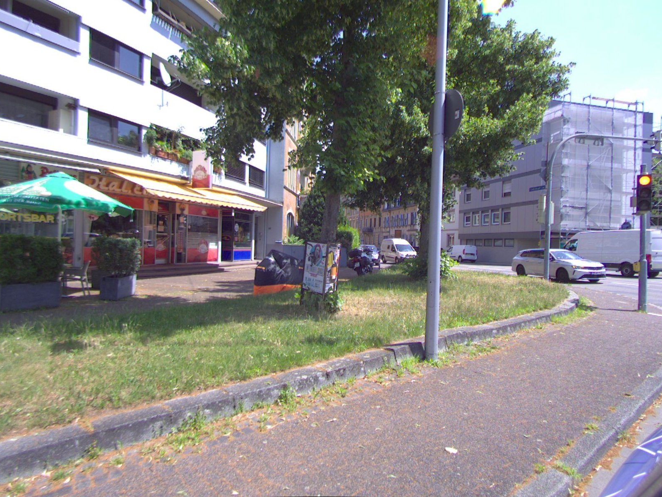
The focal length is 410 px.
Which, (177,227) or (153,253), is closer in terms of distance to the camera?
(153,253)

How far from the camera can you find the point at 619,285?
16.3 m

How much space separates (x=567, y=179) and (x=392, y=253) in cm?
1773

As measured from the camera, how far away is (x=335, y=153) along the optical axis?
7.24 meters

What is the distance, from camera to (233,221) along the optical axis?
21.3 meters

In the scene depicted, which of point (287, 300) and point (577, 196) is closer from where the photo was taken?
point (287, 300)

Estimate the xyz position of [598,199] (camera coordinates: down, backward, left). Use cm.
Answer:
(-416, -3678, -2354)

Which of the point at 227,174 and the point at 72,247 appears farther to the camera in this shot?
the point at 227,174

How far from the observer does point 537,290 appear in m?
10.1

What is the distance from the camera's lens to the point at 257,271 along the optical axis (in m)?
10.5

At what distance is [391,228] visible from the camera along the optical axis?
73.1 metres

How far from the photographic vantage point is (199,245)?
61.1ft

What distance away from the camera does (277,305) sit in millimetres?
7375

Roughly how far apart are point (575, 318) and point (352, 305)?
425cm

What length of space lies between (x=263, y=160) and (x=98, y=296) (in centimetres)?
1655

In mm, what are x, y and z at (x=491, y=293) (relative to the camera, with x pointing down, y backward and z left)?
(946, -9133, -3517)

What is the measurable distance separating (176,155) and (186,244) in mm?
3687

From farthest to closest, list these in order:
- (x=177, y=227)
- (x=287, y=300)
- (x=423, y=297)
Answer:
1. (x=177, y=227)
2. (x=423, y=297)
3. (x=287, y=300)

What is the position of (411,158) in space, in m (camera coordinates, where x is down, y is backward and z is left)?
(-2.49, -11.91, -2.31)

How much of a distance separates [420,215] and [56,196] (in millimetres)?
9945

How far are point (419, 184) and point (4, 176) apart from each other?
1177cm

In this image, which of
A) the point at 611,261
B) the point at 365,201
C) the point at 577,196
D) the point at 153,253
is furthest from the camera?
the point at 577,196

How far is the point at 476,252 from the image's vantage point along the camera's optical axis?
4429cm
